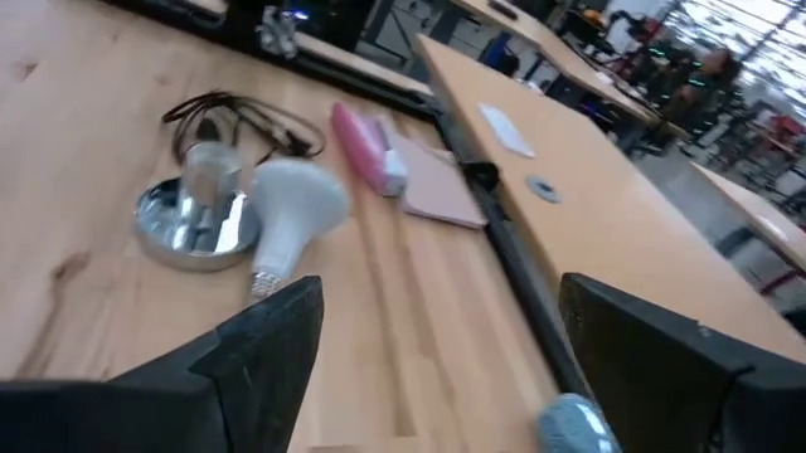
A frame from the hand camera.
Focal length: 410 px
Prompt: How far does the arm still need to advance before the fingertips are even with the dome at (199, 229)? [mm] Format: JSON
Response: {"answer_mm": 222}

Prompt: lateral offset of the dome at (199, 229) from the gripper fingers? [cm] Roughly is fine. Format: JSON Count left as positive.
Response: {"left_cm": 18}

